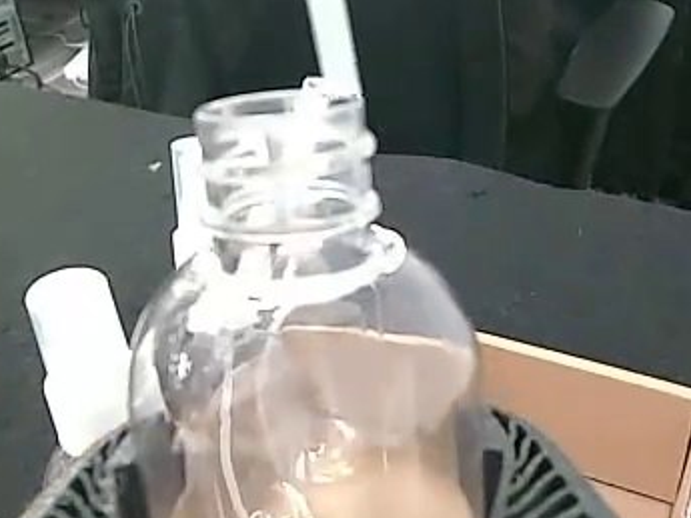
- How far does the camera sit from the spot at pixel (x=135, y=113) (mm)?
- It's about 560 millimeters away.
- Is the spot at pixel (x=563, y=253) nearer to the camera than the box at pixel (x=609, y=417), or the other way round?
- the box at pixel (x=609, y=417)
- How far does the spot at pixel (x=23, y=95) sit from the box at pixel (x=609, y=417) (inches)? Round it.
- Around 18 inches.
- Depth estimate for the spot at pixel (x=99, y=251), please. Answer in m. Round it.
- Depth: 0.45 meters.
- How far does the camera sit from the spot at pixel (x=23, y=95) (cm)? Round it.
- Roughly 59 centimeters.
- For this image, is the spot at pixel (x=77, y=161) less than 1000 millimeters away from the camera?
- Yes.
